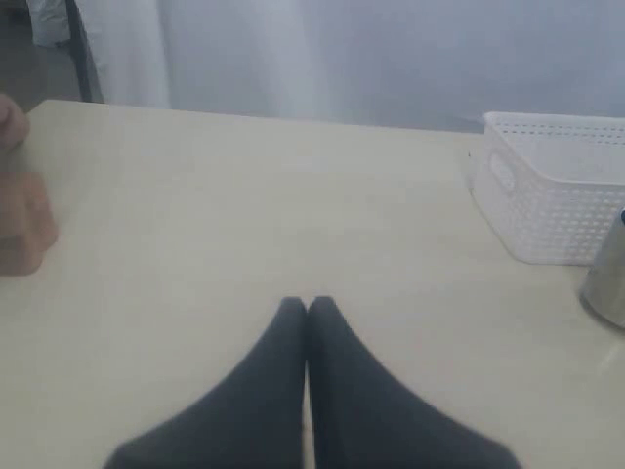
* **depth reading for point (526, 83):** 0.700 m
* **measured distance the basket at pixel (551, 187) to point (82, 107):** 0.584 m
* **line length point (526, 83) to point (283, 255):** 0.489 m
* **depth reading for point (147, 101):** 0.860 m
